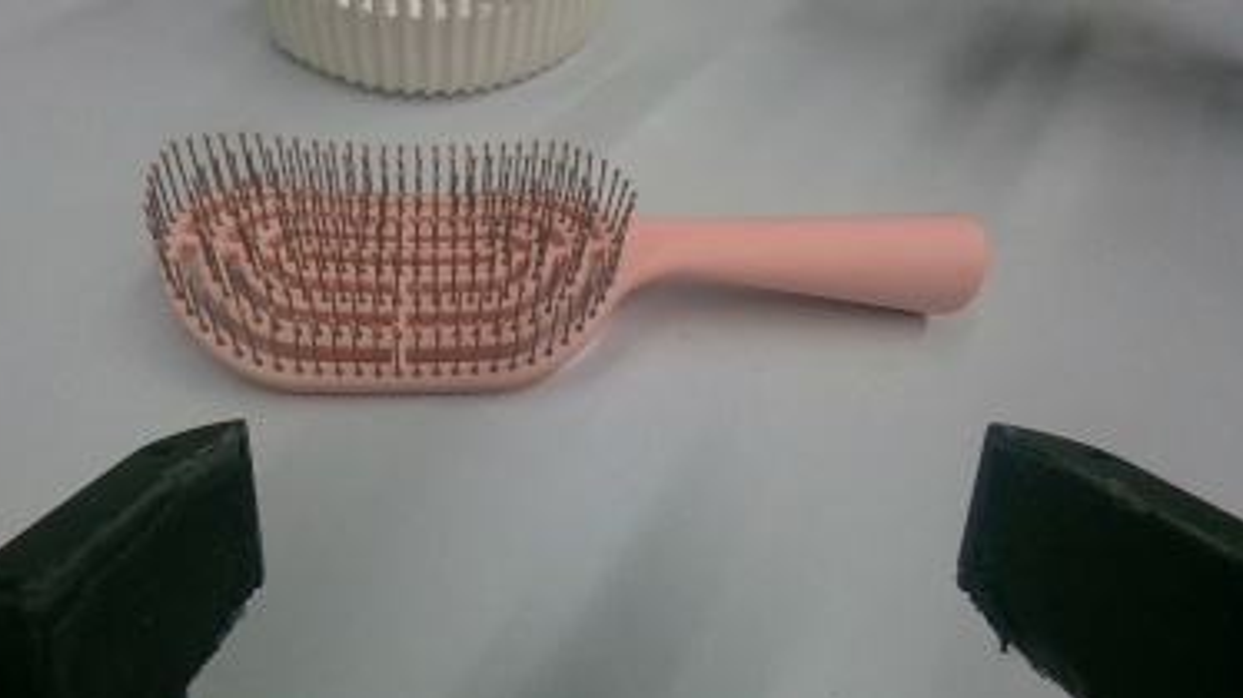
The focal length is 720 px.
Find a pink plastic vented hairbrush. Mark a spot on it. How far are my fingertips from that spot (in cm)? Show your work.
Where the fingertips would meet: pixel (610, 440), depth ≈ 11.2 cm
Pink plastic vented hairbrush: pixel (380, 270), depth ≈ 19.2 cm
Forward = object depth - fingertip depth = 19.2 - 11.2 = 8.0 cm
Right of the fingertips ≈ -5.4 cm
Down from the fingertips ≈ -4.0 cm
Total distance = √(forward² + right² + down²) = √(8.0² + (-5.4)² + (-4.0)²) = 10.4 cm
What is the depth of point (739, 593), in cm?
16.4
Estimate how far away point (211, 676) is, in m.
0.143
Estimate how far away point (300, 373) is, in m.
0.181
